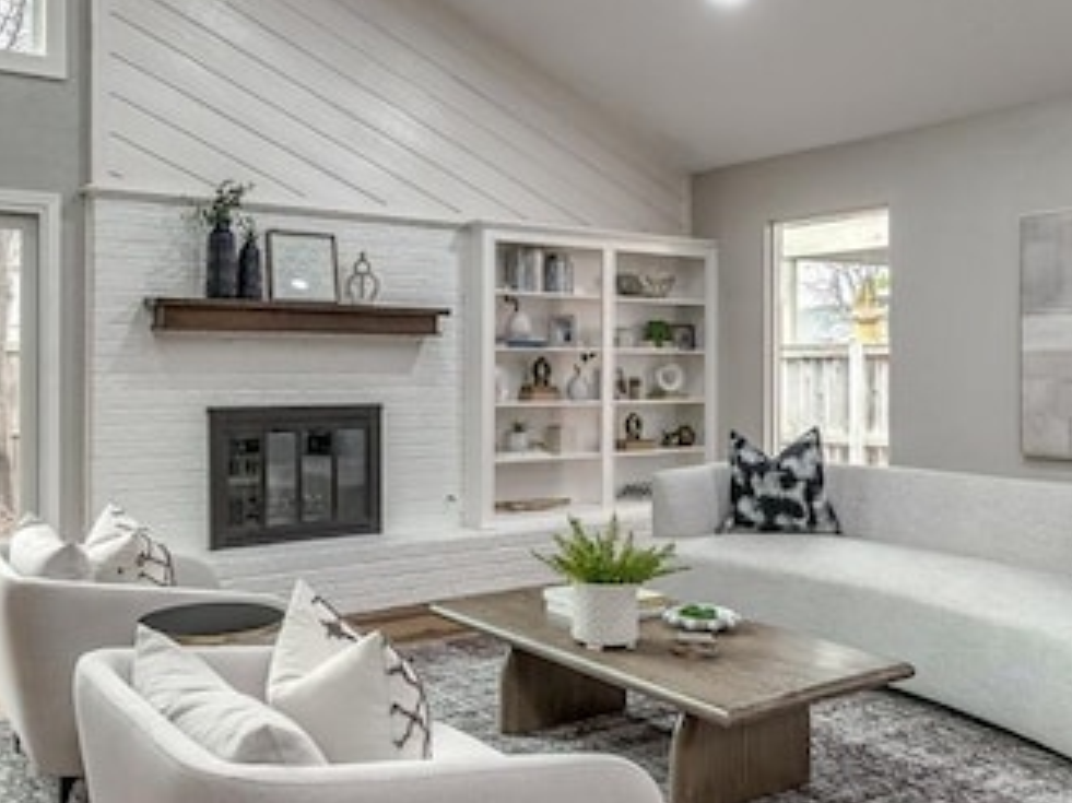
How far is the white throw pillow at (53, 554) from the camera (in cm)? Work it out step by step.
Edge pixels: (6, 553), (87, 563)
Real size ~ 23.8 cm
Size in the image = sqrt((87 - 6)**2 + (563 - 553)**2) = 82 px
Focal length ~ 1050 px
Depth = focal length * real size / size in the image = 1050 * 23.8 / 82 = 304.8 cm
